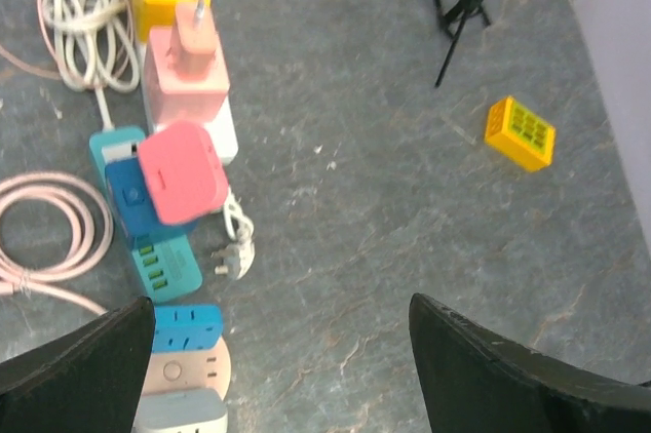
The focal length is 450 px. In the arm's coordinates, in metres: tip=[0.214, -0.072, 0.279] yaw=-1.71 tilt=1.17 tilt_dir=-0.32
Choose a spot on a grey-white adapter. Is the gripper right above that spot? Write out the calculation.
Grey-white adapter: pixel (180, 421)
Going straight down, the gripper lands at: (177, 335)
Error right in the picture ≈ 0.004 m
Error up in the picture ≈ -0.059 m
Picture right, in the arm's axes = (cos(yaw), sin(yaw)) = (cos(-1.71), sin(-1.71)) = (-0.139, -0.990)
Picture up, in the arm's axes = (-sin(yaw), cos(yaw)) = (0.990, -0.139)
Move = error right × picture right + error up × picture up = 0.004 × (-0.139, -0.990) + (-0.059) × (0.990, -0.139) = (-0.059, 0.004) m
Target = tip + move = (0.214, -0.072) + (-0.059, 0.004) = (0.155, -0.068) m
Distance to move = √((-0.059)² + 0.004²) = 0.059 m
Lined up (within 0.02 m)? 0.059 ≥ 0.02, so no
